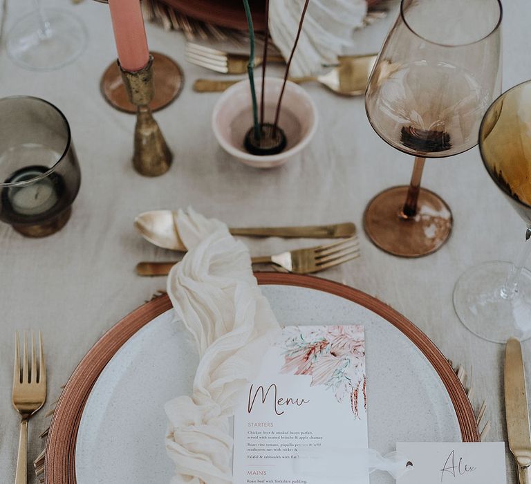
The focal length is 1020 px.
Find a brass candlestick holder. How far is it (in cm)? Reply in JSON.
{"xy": [146, 124], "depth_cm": 88.5}
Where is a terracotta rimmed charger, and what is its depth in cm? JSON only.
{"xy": [162, 304], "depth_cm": 81.5}
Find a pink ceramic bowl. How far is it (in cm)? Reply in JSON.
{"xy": [241, 120], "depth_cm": 92.0}
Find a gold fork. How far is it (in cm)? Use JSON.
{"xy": [283, 258], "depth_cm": 86.3}
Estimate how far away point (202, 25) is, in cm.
100.0
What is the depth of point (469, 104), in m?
0.771
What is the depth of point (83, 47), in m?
0.999
